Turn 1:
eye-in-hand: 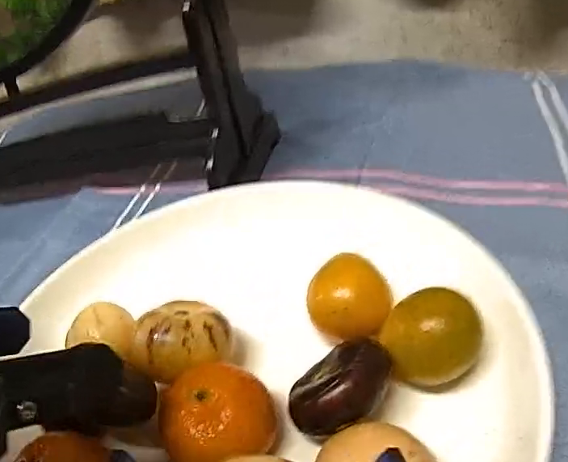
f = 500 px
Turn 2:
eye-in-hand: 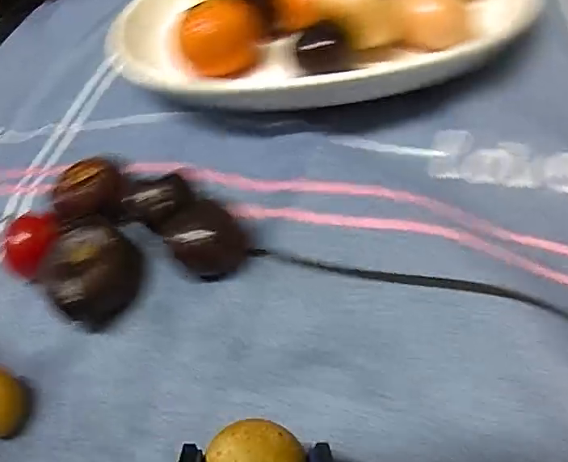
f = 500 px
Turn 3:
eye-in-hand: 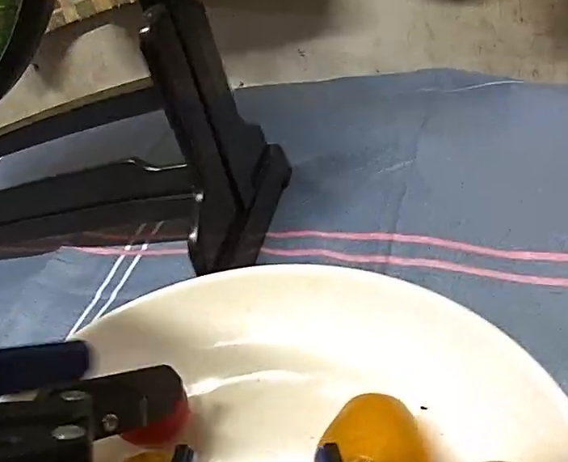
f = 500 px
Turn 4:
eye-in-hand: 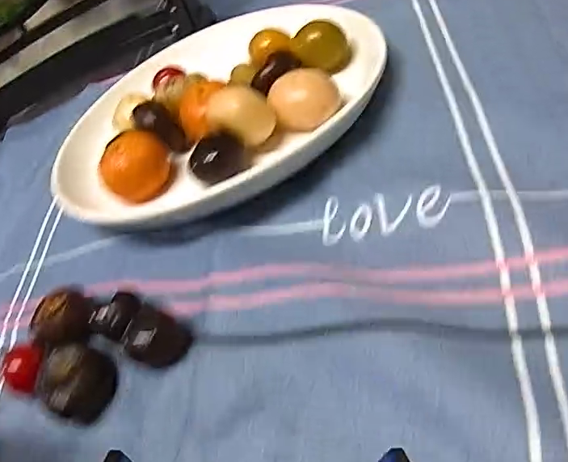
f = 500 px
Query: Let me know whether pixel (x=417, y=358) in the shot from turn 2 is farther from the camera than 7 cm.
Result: yes
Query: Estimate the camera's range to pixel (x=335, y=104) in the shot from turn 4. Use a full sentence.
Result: Pixel (x=335, y=104) in the shot from turn 4 appears at a camera distance of 29.9 cm.
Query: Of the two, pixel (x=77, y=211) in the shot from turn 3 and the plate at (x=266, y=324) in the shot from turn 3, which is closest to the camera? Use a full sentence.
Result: Weighing pixel (x=77, y=211) in the shot from turn 3 against the plate at (x=266, y=324) in the shot from turn 3 for camera distance, the nearer is the plate at (x=266, y=324) in the shot from turn 3.
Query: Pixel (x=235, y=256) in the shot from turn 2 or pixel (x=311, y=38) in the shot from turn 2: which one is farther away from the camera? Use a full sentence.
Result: Between pixel (x=235, y=256) in the shot from turn 2 and pixel (x=311, y=38) in the shot from turn 2, the object deeper in the scene is pixel (x=311, y=38) in the shot from turn 2.
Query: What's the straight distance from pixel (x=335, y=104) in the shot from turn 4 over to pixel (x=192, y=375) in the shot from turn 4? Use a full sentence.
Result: From pixel (x=335, y=104) in the shot from turn 4 to pixel (x=192, y=375) in the shot from turn 4 it is 18.0 cm.
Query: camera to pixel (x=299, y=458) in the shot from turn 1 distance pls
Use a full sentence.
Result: Pixel (x=299, y=458) in the shot from turn 1 appears at a camera distance of 17.7 cm.
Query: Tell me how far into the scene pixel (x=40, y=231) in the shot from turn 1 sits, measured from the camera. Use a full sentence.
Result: The image puts pixel (x=40, y=231) in the shot from turn 1 at a depth of 36.4 cm.
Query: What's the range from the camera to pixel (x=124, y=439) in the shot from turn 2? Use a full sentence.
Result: Pixel (x=124, y=439) in the shot from turn 2 has a depth from the camera of 15.3 cm.
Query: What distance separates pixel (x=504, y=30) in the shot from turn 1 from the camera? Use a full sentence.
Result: Judging by eye, pixel (x=504, y=30) in the shot from turn 1 is 80.4 cm from the camera.
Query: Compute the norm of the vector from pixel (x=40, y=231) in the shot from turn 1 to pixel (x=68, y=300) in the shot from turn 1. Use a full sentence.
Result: As the crow flies, pixel (x=40, y=231) in the shot from turn 1 to pixel (x=68, y=300) in the shot from turn 1 is 13.6 cm.
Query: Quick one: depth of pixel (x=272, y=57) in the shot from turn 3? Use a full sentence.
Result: Pixel (x=272, y=57) in the shot from turn 3 is at a depth of 91.5 cm.
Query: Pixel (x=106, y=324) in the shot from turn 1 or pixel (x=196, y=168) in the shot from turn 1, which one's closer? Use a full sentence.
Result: Of the two, pixel (x=196, y=168) in the shot from turn 1 and pixel (x=106, y=324) in the shot from turn 1, the one nearest the camera is pixel (x=106, y=324) in the shot from turn 1.
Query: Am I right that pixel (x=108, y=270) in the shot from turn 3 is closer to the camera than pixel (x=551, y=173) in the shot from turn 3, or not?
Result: no
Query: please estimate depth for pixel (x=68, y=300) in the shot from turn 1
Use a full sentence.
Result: Pixel (x=68, y=300) in the shot from turn 1 sits 25.6 cm from the camera.
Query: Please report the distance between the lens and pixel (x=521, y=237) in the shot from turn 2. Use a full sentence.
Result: From the lens, pixel (x=521, y=237) in the shot from turn 2 is about 16.8 cm away.
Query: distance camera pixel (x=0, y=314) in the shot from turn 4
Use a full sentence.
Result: The distance from the camera to pixel (x=0, y=314) in the shot from turn 4 is 31.4 cm.
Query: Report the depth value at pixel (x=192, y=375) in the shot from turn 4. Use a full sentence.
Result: Seen from the camera, pixel (x=192, y=375) in the shot from turn 4 lies at a depth of 22.0 cm.
